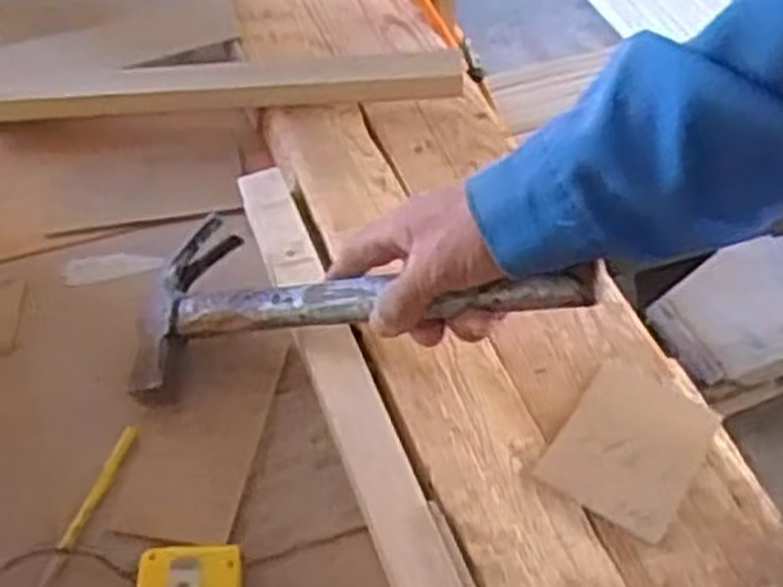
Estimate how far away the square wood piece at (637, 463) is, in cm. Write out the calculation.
Opposite edges: (669, 382), (591, 512)
Actual span across the view ≈ 8.6 cm
Span in the image = √((669 - 591)² + (512 - 382)²) = 152 px
Focal length ≈ 1010 px
Depth = focal length · actual span / span in the image = 1010 · 8.6 / 152 = 57.1 cm
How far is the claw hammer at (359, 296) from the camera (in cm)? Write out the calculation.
Opposite edges: (131, 369), (598, 267)
Actual span across the view ≈ 28.6 cm
Span in the image = √((598 - 131)² + (369 - 267)²) = 478 px
Depth = focal length · actual span / span in the image = 1010 · 28.6 / 478 = 60.4 cm
